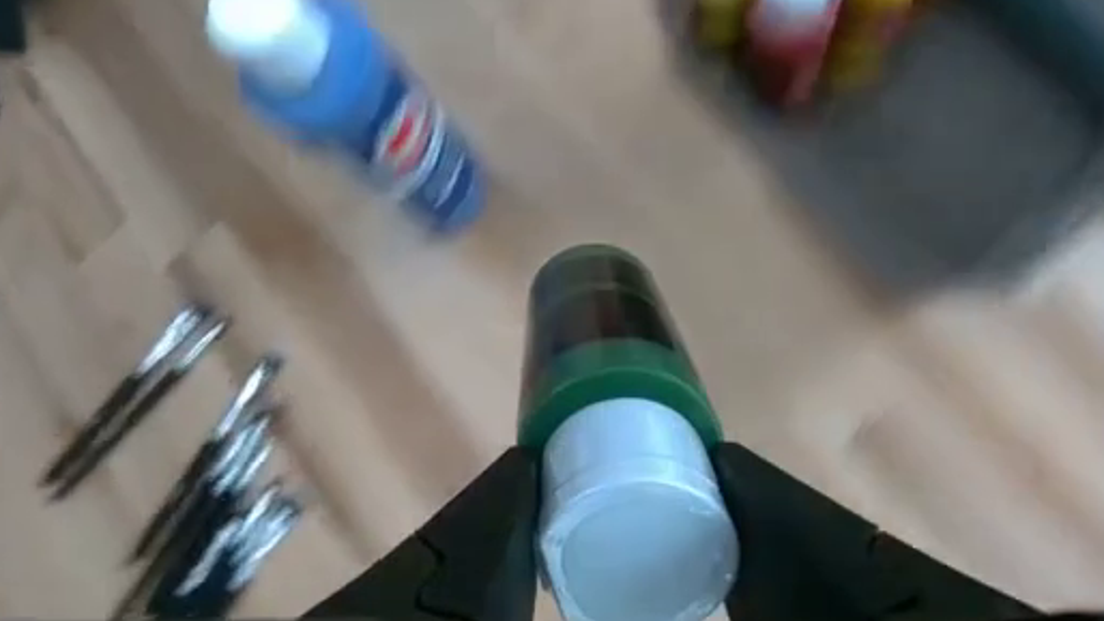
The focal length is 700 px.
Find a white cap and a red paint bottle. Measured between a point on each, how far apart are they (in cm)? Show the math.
White cap: at (634, 525), depth ≈ 8.7 cm
Red paint bottle: at (793, 16), depth ≈ 25.3 cm
Gap across the image ≈ 16.3 cm
Depth gap = 25.3 - 8.7 = 16.6 cm
Distance = sqrt(gap across the image^2 + depth gap^2) = sqrt(16.3^2 + 16.6^2) = 23.3 cm
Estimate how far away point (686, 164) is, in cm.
34.4
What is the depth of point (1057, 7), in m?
0.30
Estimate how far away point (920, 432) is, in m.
0.31
